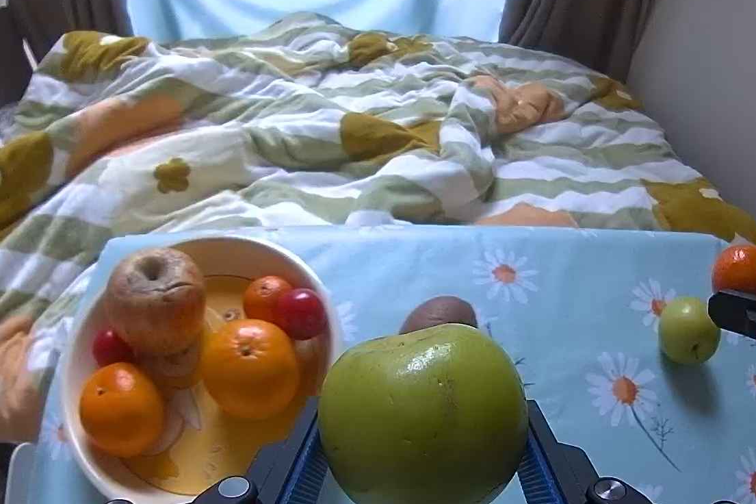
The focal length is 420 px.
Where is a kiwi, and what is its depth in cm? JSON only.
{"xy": [447, 309], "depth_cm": 26.3}
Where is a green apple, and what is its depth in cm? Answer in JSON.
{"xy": [424, 417], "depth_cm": 8.2}
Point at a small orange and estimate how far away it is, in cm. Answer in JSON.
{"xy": [120, 398], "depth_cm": 18.4}
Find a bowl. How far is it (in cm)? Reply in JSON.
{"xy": [204, 444], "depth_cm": 21.9}
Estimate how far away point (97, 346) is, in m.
0.218
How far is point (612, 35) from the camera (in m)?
1.103
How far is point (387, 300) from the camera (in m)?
0.303
